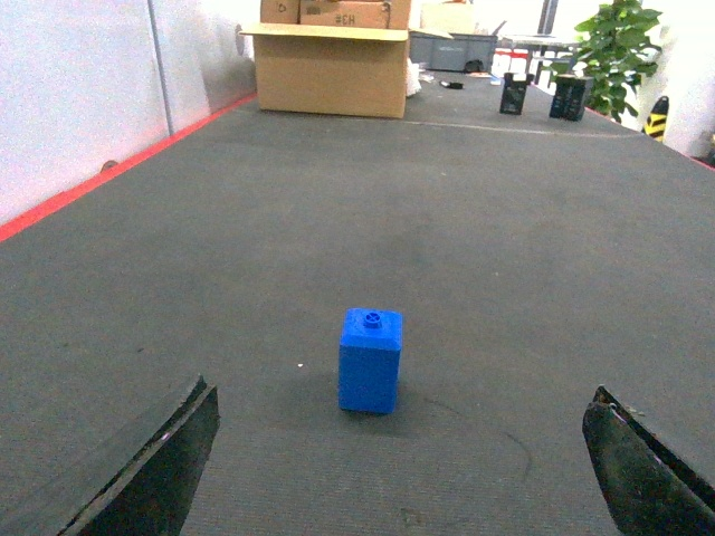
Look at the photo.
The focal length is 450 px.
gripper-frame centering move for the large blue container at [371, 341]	0.4 cm to the left, then 13.5 cm down
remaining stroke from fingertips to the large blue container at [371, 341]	18.3 cm
